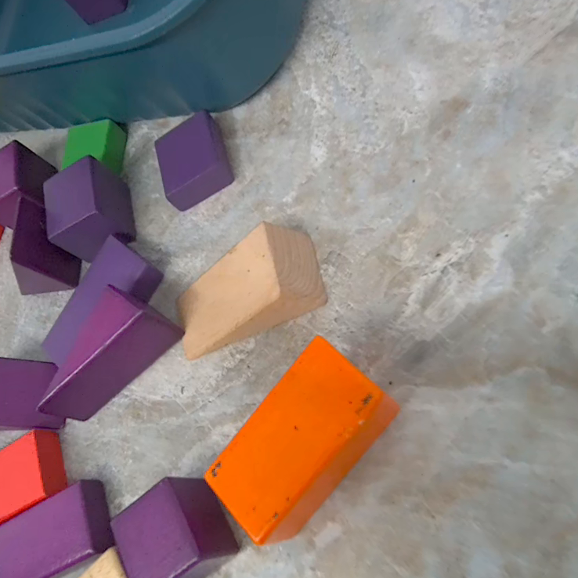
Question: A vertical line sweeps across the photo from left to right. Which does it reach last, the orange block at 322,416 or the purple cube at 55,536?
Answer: the orange block

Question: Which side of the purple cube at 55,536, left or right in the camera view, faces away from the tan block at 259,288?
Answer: left

